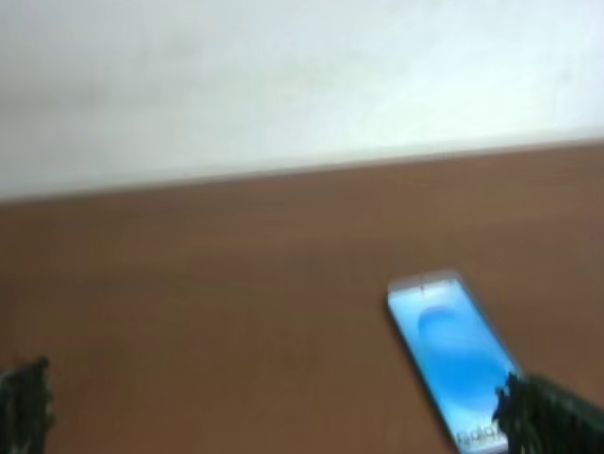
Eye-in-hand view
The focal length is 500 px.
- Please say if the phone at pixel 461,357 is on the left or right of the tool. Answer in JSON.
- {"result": "right"}
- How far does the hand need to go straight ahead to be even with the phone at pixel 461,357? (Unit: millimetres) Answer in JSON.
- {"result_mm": 248}
